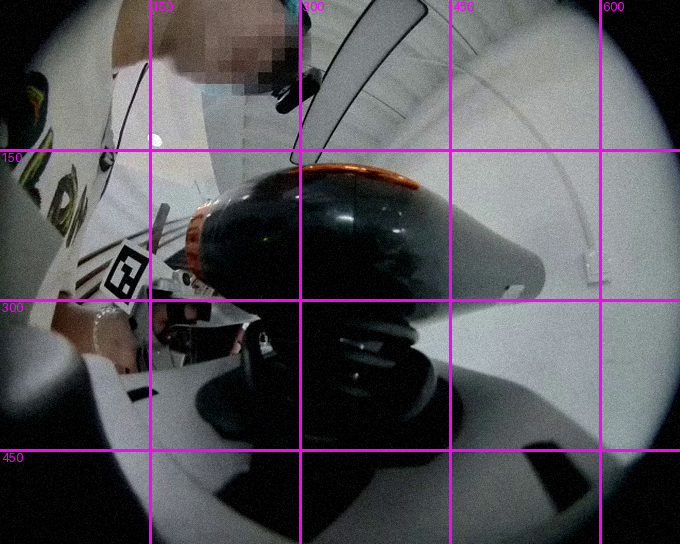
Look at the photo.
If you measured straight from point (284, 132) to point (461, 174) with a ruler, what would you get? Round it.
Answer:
49 inches.
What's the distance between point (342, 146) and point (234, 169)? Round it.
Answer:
40 inches.
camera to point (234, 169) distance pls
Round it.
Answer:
47 inches.
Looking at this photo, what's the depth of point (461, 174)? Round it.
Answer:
20 inches.
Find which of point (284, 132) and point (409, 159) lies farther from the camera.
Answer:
Point (284, 132).
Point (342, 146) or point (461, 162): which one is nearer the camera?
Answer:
Point (461, 162).
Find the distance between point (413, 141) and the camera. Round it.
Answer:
30 inches.
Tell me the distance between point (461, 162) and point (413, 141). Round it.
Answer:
15 inches.
